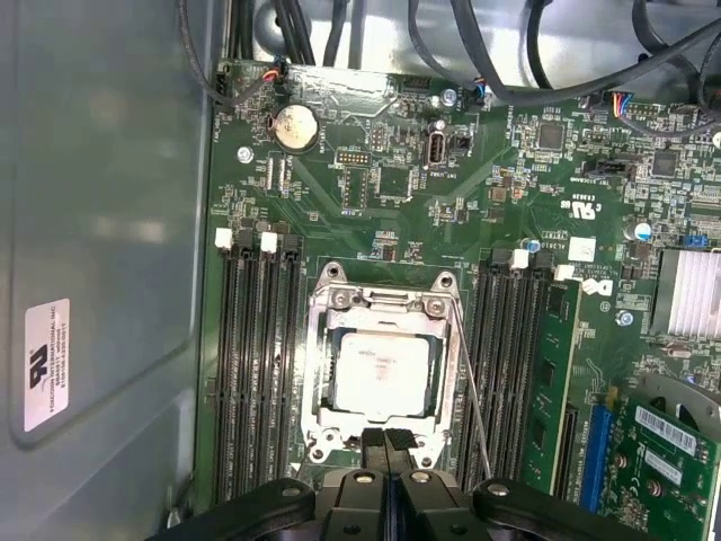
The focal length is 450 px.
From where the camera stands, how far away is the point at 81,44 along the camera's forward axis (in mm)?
108

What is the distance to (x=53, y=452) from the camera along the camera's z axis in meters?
0.117

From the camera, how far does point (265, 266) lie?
22.0 centimetres

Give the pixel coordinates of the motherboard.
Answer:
(388, 214)

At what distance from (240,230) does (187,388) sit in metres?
0.083

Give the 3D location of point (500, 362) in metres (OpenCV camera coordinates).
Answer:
(0.072, 0.043, 0.225)

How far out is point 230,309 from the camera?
0.219 metres

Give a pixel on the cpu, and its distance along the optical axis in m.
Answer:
(383, 371), 0.219 m

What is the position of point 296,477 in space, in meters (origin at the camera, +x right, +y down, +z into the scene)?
(-0.032, 0.105, 0.232)

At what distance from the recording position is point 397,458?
0.421 ft

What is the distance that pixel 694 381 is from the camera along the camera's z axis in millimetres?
232

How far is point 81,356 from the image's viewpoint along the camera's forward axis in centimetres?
12.6

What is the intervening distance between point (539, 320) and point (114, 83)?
20.1cm

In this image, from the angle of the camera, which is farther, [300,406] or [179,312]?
[300,406]

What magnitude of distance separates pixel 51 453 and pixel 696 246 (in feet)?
0.920

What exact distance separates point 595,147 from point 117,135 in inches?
8.23

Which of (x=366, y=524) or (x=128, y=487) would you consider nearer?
(x=366, y=524)

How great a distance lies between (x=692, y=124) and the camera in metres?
0.219

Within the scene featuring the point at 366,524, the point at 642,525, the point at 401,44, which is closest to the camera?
the point at 366,524
